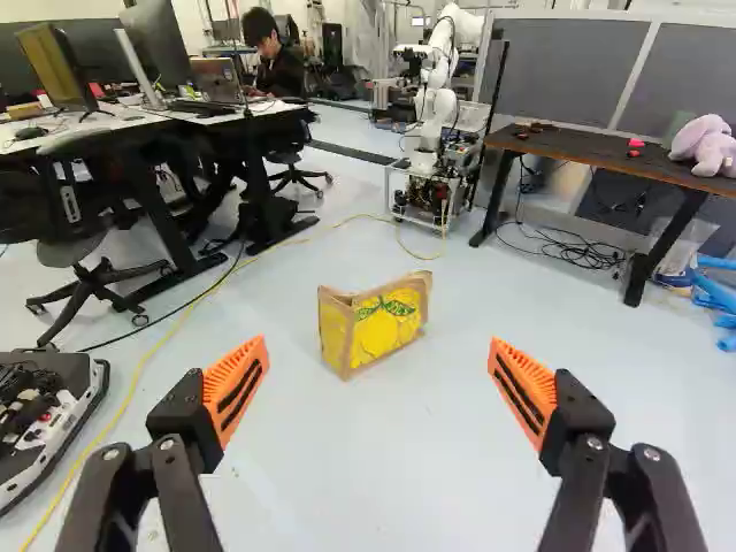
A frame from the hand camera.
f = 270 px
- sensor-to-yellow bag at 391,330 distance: 1.13m
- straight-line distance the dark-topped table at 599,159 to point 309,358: 1.52m
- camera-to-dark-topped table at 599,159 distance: 1.18m
